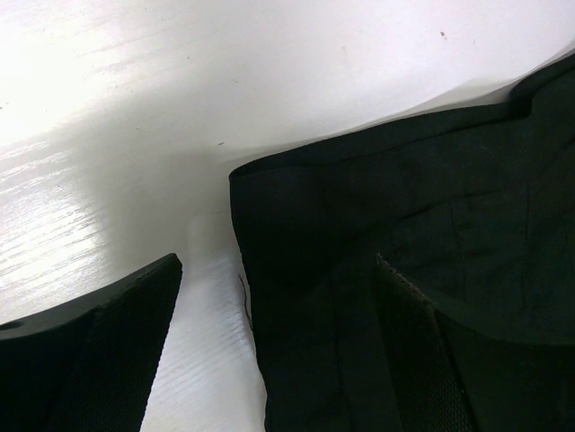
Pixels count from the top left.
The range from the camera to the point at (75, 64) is 13.2 centimeters.
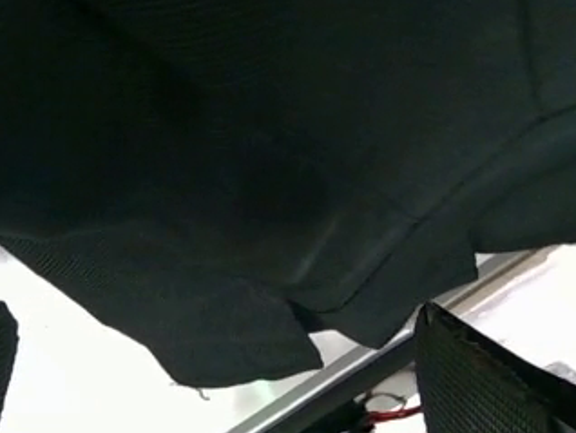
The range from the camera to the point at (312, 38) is 10.2 centimeters.
